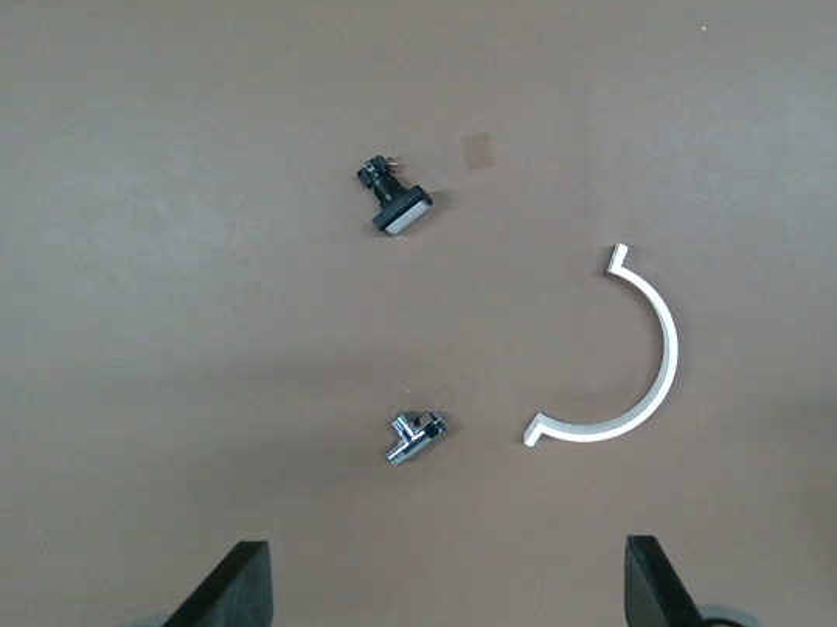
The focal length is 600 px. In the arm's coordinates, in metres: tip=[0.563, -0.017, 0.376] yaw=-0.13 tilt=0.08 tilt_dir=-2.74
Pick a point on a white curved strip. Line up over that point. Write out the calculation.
White curved strip: pixel (544, 426)
Where the gripper would land: (507, 339)
Gap right in the image ≈ 0.032 m
Gap up in the image ≈ -0.074 m
Image right, in the arm's axes = (cos(yaw), sin(yaw)) = (cos(-0.13), sin(-0.13)) = (0.992, -0.130)
Image up, in the arm's axes = (-sin(yaw), cos(yaw)) = (0.130, 0.992)
Move = gap right × image right + gap up × image up = 0.032 × (0.992, -0.130) + (-0.074) × (0.130, 0.992) = (0.022, -0.078) m
New position = tip + move = (0.563, -0.017) + (0.022, -0.078) = (0.585, -0.095) m
Distance to move = √(0.022² + (-0.078)²) = 0.081 m
Already lined up (within 0.02 m)? 0.081 ≥ 0.02, so no
